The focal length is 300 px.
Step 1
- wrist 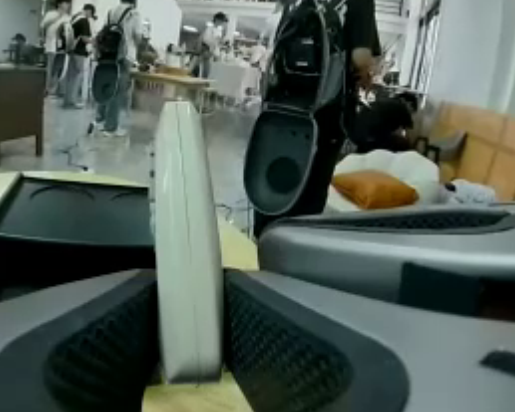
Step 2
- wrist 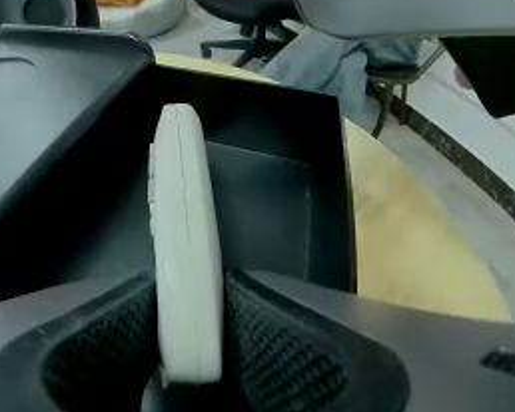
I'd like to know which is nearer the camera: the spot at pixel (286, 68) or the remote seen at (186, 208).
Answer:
remote seen at (186, 208)
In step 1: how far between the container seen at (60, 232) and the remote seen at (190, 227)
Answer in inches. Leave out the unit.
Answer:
11.1
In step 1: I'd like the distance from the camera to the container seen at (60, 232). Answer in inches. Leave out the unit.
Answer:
11.7
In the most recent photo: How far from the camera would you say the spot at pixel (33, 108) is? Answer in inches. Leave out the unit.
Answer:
4.9
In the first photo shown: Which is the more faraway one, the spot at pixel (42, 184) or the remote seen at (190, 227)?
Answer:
spot at pixel (42, 184)
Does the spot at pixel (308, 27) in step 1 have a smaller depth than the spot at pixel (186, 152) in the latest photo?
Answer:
No.
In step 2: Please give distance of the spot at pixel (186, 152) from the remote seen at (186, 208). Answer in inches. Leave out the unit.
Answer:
0.8
